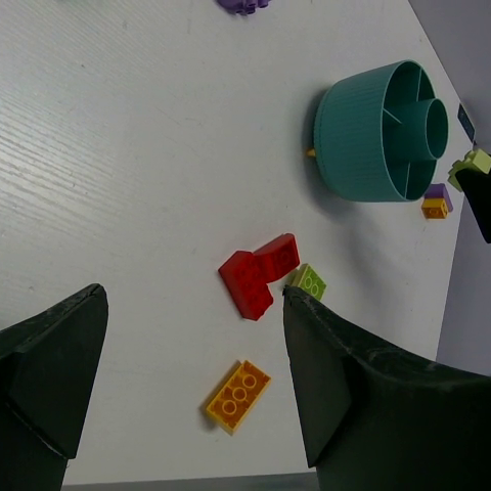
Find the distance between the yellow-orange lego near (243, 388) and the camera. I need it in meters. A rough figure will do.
Approx. 0.39 m.

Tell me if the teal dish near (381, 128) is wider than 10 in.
No.

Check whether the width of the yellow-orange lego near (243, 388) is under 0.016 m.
No.

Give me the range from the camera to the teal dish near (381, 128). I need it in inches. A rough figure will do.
Approx. 15 in.

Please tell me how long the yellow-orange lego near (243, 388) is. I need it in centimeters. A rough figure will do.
Approx. 7 cm.

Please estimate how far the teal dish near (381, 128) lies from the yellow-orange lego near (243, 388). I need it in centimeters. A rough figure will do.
Approx. 28 cm.

